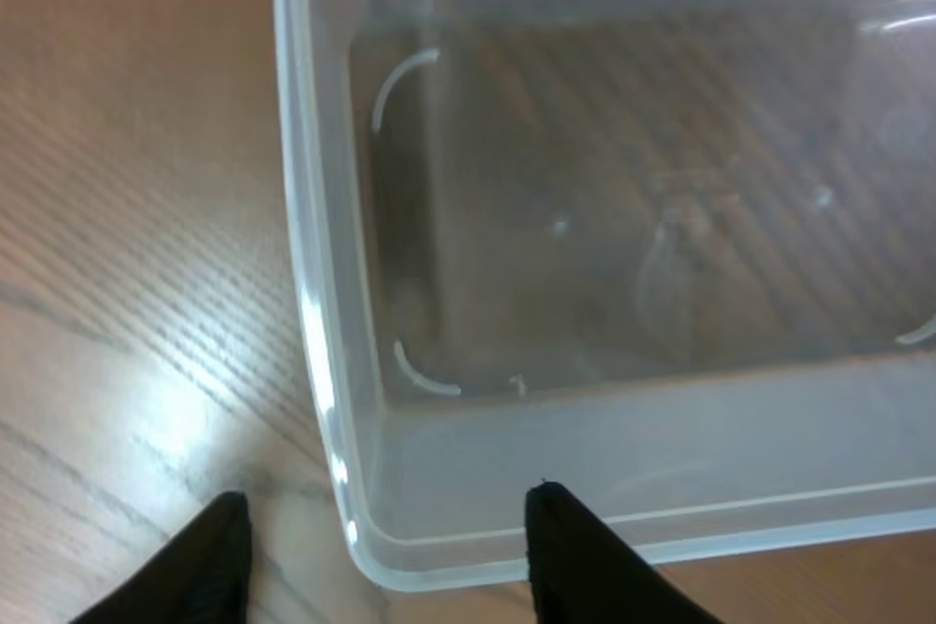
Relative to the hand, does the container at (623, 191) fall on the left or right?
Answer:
Confirmed: right.
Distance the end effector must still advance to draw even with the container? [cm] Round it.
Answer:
17cm more.
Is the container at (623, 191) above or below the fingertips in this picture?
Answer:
The container at (623, 191) appears above the fingertips in the picture.
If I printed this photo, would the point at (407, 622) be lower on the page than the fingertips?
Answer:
Yes.
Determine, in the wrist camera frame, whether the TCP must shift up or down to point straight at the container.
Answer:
I'd say up.
